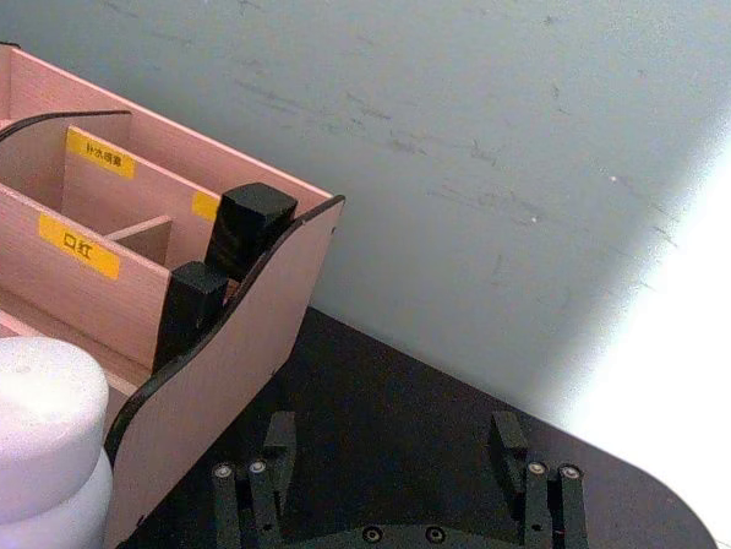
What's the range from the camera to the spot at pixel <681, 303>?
370 mm
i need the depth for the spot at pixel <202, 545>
233 mm
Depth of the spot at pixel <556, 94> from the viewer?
344 mm
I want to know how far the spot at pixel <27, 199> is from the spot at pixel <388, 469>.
260 mm
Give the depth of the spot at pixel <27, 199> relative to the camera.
245 mm
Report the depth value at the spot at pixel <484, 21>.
340 mm
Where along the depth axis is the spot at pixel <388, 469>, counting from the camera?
315 mm
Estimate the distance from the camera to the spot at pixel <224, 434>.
295 mm
